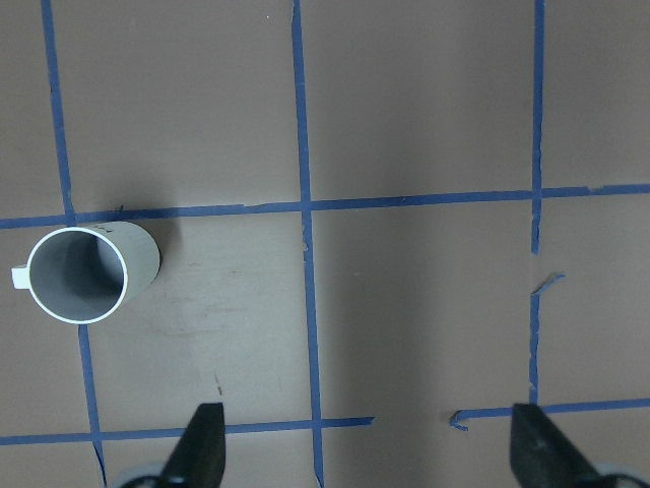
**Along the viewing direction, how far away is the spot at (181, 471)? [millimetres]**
approximately 110 mm

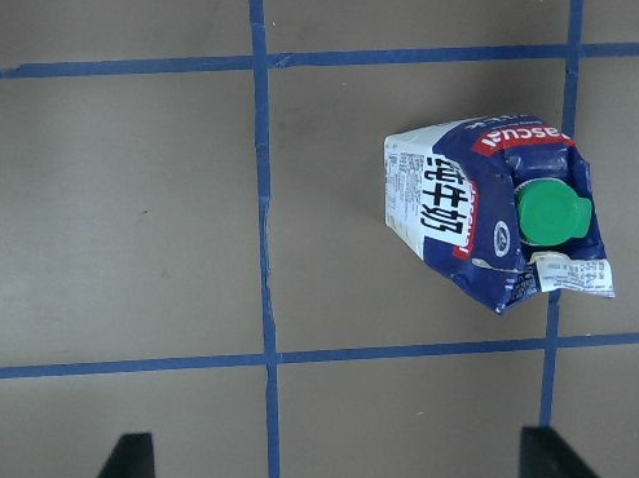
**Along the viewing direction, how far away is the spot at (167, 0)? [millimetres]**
approximately 422 mm

